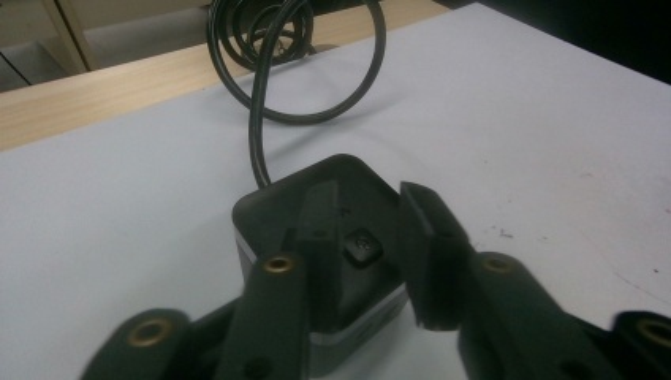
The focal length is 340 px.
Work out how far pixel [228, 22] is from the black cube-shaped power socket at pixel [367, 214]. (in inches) 10.8
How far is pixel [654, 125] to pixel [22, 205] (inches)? 18.5
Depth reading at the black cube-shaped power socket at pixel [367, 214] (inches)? 4.9
